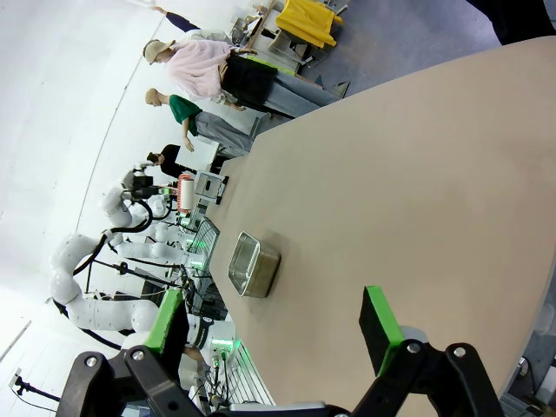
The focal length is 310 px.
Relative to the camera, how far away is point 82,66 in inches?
158.57

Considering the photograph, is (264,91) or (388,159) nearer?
(388,159)

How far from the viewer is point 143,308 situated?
38.46 inches

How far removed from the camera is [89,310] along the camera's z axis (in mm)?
928

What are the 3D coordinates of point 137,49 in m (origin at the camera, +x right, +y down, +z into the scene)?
(-2.299, -2.666, 4.304)

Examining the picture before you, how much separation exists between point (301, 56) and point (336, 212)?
3.716m

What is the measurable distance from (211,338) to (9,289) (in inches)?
185.51

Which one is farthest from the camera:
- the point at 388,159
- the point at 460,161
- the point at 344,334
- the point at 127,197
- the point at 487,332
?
the point at 127,197

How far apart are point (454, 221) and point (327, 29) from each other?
3.251m

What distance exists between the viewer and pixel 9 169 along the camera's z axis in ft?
12.344

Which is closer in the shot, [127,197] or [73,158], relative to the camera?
[127,197]

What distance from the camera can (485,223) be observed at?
268 millimetres

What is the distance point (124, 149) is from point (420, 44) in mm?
4292

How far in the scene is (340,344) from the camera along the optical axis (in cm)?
40.3

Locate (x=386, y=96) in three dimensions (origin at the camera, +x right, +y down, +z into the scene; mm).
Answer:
(186, -203, 502)

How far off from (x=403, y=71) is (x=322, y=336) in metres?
1.885

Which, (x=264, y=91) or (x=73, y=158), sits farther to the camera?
(x=73, y=158)

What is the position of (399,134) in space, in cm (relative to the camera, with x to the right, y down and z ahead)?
(18.0, -11.9, 44.1)

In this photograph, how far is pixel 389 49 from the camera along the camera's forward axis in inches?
79.29

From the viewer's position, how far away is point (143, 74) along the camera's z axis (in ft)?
14.389

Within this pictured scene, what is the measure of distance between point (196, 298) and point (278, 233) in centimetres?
166.5

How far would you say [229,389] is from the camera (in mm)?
1027

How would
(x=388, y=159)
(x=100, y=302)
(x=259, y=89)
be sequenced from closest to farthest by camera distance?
(x=388, y=159) < (x=100, y=302) < (x=259, y=89)
